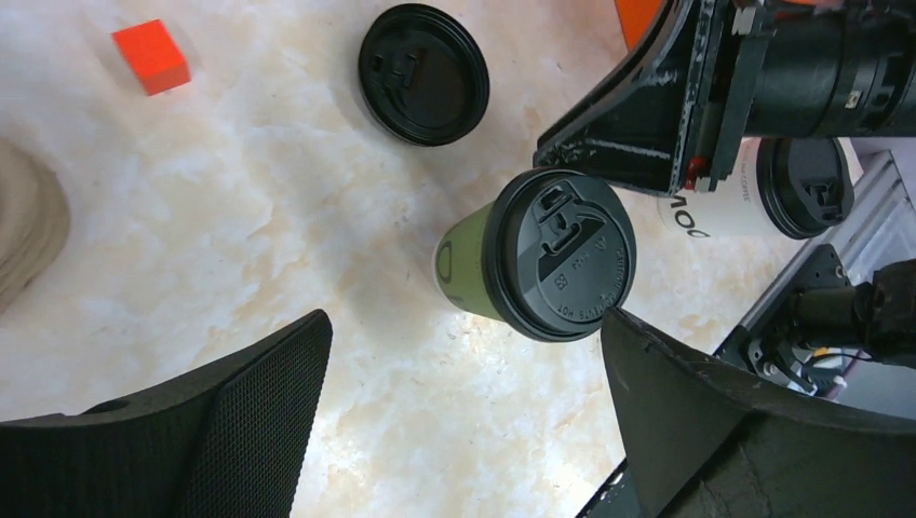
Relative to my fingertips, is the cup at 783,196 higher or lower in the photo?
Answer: Higher
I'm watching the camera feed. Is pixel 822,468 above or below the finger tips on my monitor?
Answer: Below
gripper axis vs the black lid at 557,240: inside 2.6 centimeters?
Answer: No
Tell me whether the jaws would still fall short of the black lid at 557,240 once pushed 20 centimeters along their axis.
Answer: No
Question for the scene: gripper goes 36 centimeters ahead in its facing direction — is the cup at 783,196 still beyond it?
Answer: No
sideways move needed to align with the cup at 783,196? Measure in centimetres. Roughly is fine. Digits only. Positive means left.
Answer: -22
